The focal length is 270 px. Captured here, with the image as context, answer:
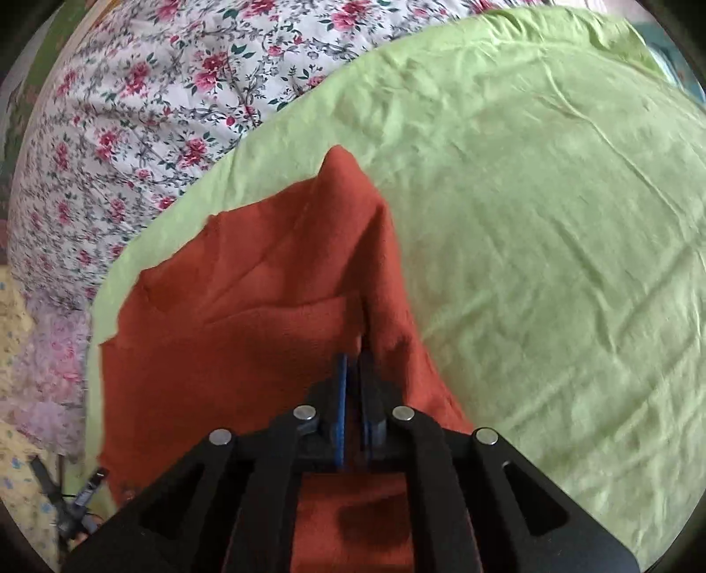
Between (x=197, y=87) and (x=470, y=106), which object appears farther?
(x=197, y=87)

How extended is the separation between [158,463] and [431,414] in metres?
0.251

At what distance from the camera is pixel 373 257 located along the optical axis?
0.139 metres

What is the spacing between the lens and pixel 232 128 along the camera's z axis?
0.272 m

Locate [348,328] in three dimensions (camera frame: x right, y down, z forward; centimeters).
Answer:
(-0.1, 1.8, 13.4)

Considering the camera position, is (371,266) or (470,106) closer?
(371,266)

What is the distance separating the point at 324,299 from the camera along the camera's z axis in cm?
15.3

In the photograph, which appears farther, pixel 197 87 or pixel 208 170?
pixel 208 170

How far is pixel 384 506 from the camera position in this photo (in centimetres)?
8.5

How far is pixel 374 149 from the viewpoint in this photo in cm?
20.0

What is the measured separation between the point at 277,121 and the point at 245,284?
0.641ft

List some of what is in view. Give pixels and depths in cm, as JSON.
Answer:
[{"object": "green sheet", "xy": [552, 221], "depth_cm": 10.9}, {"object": "sweater", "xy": [247, 353], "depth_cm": 17.6}]

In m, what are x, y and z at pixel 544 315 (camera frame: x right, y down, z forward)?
(0.086, 0.010, 0.098)

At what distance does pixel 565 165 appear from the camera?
113 millimetres

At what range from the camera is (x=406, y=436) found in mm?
67

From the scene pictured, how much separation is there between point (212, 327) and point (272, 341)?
8.1 centimetres

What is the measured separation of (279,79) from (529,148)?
0.274 meters

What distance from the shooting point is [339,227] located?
0.510ft
